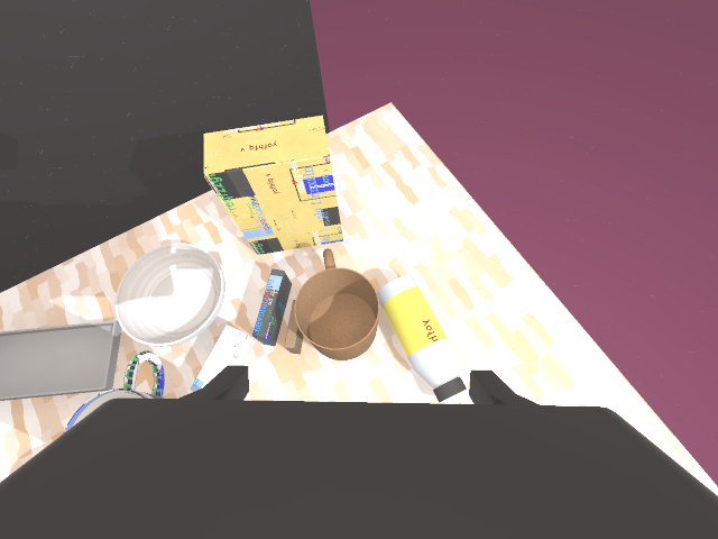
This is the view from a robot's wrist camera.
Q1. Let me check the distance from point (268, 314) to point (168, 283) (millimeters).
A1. 147 mm

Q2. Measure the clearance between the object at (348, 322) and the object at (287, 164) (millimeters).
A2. 30 mm

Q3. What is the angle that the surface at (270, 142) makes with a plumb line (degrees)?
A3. 90 deg

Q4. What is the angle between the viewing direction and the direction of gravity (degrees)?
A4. 23 deg

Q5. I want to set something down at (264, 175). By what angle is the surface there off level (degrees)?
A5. 90 deg

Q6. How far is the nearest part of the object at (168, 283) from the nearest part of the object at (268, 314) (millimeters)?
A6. 48 mm

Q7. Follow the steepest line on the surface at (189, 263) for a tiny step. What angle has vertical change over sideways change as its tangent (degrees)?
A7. 39 deg

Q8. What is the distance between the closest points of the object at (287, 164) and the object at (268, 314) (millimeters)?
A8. 40 mm

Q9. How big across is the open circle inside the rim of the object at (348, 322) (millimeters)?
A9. 77 mm

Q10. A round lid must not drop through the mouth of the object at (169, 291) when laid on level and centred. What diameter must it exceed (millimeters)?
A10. 112 mm

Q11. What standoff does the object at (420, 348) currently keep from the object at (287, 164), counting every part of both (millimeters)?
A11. 86 mm

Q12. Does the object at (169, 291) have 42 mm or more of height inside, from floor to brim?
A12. no

